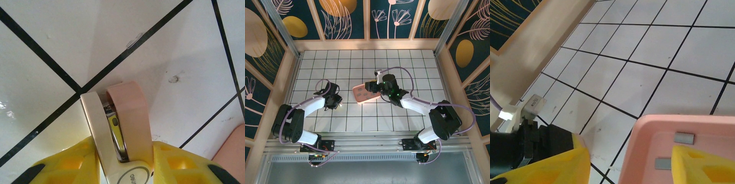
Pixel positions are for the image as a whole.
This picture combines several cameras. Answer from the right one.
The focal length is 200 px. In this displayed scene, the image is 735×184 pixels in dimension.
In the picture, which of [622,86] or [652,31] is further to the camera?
[652,31]

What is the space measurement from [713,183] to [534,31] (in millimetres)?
686

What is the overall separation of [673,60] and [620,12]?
0.264 m

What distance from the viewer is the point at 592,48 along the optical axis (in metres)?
0.512

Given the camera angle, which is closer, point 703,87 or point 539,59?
point 703,87

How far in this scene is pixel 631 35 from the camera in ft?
1.457

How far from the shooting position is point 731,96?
0.248 m

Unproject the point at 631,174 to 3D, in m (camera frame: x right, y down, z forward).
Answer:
(0.024, 0.103, 0.246)

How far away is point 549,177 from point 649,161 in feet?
0.702

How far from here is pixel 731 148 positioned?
217mm

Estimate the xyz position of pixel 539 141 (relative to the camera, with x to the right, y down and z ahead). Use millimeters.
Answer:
(-96, 64, 266)

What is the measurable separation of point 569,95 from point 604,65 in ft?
0.347

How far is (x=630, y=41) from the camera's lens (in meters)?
0.435

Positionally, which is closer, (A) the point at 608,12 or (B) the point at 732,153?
(B) the point at 732,153

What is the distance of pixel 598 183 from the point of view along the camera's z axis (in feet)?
0.979

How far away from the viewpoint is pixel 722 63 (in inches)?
11.01

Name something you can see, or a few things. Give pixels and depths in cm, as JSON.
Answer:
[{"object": "pink tray", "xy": [665, 123], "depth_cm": 25.5}]

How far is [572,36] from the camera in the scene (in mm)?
619
